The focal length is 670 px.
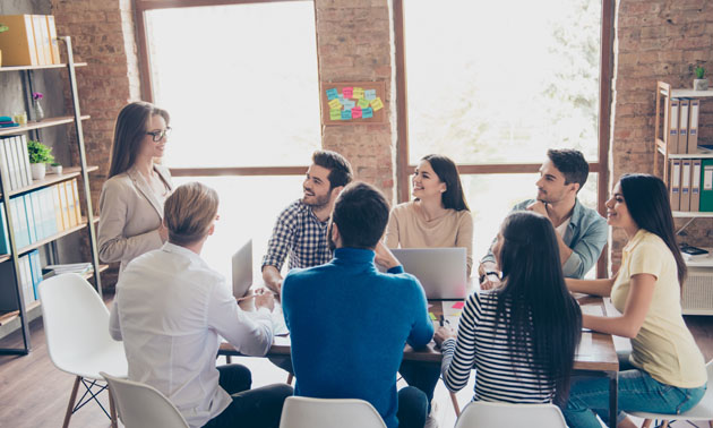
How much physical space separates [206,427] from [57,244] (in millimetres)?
3597

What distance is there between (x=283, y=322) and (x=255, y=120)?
2.96 metres

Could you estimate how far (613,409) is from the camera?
2.43 m

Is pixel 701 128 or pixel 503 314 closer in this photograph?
pixel 503 314

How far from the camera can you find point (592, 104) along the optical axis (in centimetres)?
484

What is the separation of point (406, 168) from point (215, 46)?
5.93ft

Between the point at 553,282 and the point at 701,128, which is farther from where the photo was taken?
the point at 701,128

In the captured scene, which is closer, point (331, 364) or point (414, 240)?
point (331, 364)

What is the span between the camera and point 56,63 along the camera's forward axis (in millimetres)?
4875

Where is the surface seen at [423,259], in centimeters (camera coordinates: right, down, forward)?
(29, 20, 288)

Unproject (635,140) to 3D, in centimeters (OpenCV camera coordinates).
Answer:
(191, -50, 461)

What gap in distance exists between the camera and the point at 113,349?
3.33 metres

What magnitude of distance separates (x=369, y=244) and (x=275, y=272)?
3.79 ft

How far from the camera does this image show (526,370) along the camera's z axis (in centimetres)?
219

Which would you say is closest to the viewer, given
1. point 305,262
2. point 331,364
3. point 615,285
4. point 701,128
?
point 331,364

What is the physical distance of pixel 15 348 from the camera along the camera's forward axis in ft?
15.3

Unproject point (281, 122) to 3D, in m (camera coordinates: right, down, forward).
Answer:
(-0.60, -0.73, 5.37)

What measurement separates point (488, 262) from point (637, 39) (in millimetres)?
2161

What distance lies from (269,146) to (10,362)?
2401 mm

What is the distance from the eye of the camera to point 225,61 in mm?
5375

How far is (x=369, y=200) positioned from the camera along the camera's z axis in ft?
7.29

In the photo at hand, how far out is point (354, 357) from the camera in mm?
2102

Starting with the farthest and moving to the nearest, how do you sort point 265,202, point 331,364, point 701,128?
1. point 265,202
2. point 701,128
3. point 331,364
